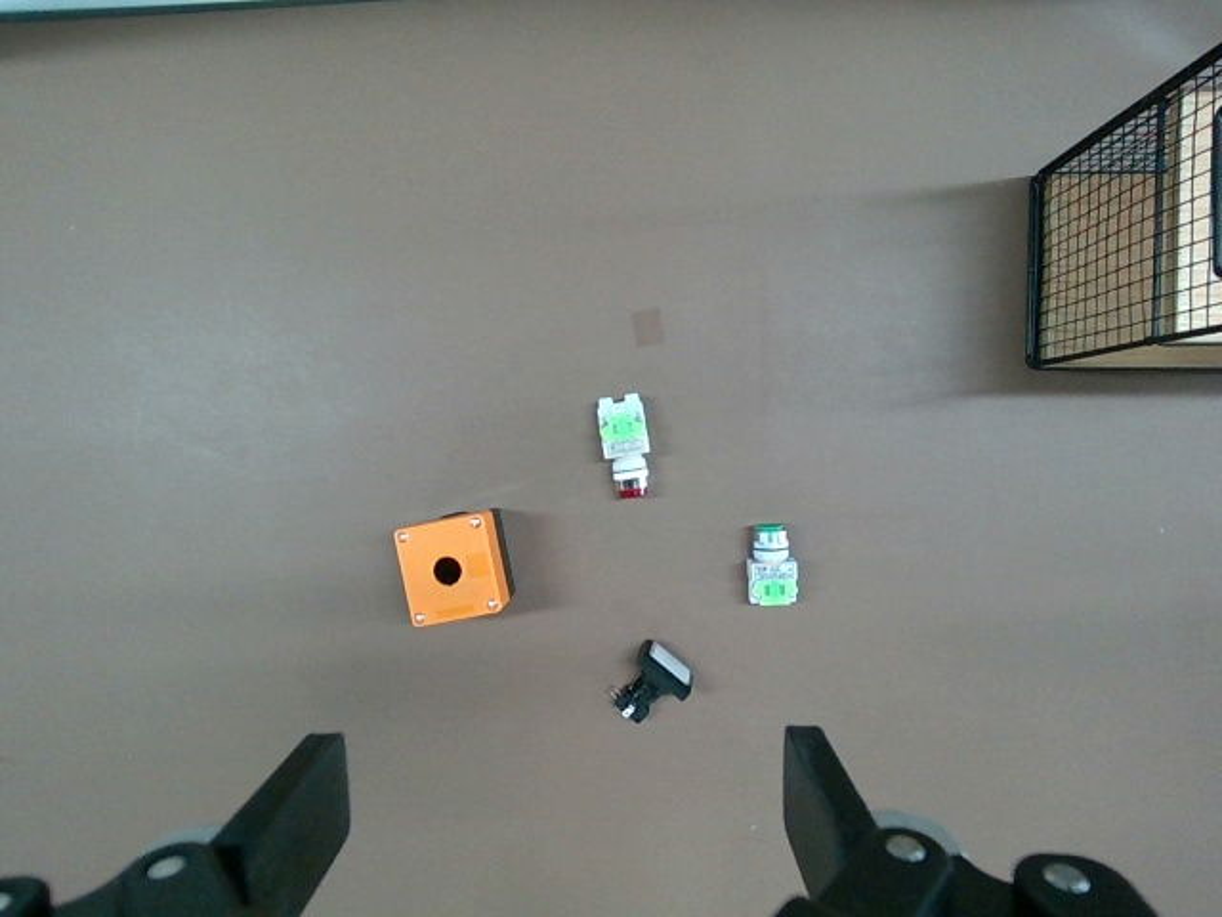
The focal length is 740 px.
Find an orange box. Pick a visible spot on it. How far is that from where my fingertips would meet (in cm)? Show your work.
Where the fingertips would meet: at (570, 746), depth ≈ 16.4 cm
Orange box: at (455, 572), depth ≈ 56.8 cm
Forward = object depth - fingertip depth = 56.8 - 16.4 = 40.4 cm
Right of the fingertips ≈ -11.4 cm
Down from the fingertips ≈ 1.9 cm
Distance = √(forward² + right² + down²) = √(40.4² + (-11.4)² + 1.9²) = 42.0 cm
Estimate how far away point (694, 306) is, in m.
0.610
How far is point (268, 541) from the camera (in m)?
0.631
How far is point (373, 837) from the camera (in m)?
0.639
